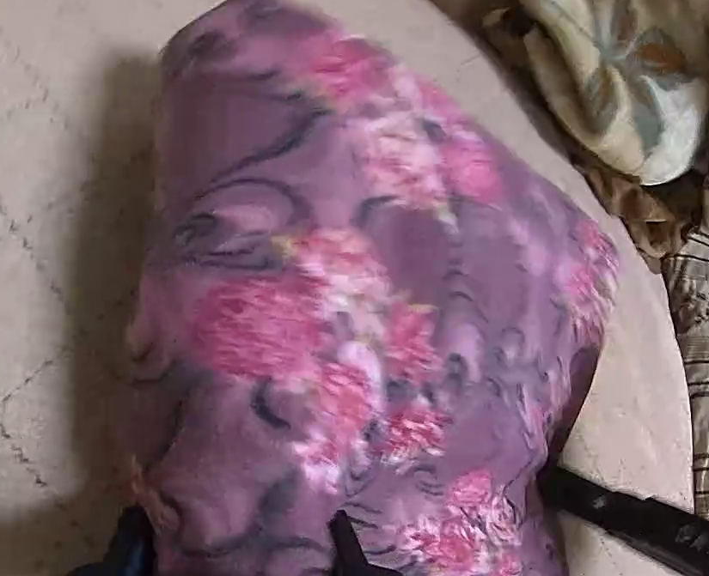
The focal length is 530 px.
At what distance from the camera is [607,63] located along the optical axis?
375 millimetres

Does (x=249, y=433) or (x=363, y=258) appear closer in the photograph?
(x=249, y=433)

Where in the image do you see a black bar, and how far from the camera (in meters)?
(671,532), 0.155 meters

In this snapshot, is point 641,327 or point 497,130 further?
point 641,327

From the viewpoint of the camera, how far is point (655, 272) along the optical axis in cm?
53.7

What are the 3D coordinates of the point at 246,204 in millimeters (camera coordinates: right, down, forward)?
(-21, -17, 105)

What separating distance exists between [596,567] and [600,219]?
30.0 centimetres

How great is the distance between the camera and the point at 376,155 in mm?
128

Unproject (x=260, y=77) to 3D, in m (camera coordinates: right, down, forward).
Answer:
(-0.020, -0.052, 0.121)

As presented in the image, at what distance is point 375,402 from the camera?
0.355ft

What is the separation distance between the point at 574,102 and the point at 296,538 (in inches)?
16.64

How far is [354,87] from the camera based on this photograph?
0.131 metres

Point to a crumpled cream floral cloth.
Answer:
(671, 51)

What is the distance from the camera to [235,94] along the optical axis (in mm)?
119

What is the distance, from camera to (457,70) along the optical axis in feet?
1.196

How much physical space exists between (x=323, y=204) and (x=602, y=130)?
14.38 inches

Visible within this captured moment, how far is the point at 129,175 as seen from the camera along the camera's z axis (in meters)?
0.152

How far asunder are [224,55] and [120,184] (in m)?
0.054
